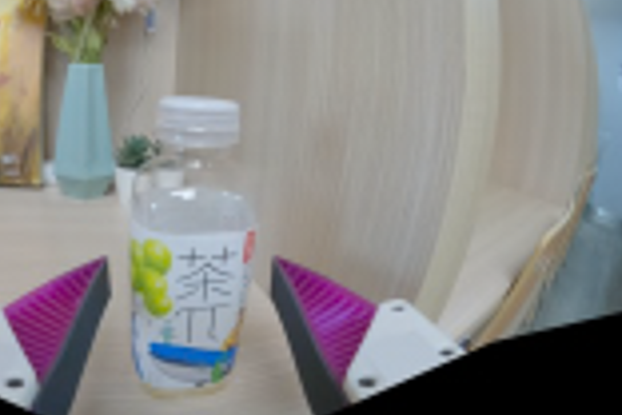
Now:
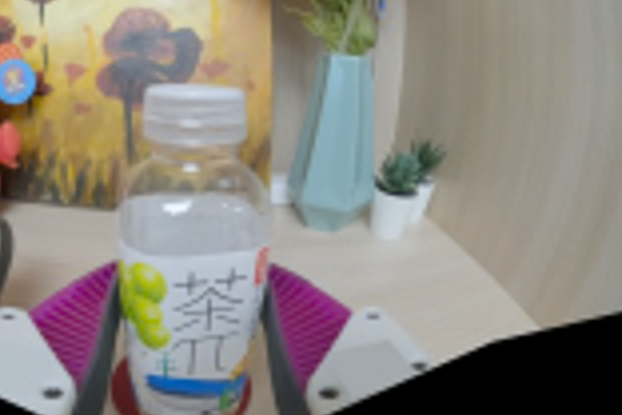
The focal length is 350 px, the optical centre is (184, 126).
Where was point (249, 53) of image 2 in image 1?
[24, 68]
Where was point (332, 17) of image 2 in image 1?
[74, 37]
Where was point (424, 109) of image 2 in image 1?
hidden
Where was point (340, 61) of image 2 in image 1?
[75, 69]
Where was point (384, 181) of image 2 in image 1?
[123, 159]
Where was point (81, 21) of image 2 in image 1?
out of view
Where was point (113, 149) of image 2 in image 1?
out of view
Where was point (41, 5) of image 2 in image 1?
out of view
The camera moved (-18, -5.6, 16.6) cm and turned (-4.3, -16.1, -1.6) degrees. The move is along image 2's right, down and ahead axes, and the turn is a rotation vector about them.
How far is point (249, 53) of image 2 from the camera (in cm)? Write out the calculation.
Match in image 1: (24, 68)
Lens distortion: too large to triangulate
Estimated depth ≈ 40.3 cm
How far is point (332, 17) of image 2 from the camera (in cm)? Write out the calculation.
Match in image 1: (74, 37)
Lens distortion: too large to triangulate
Estimated depth ≈ 34.2 cm
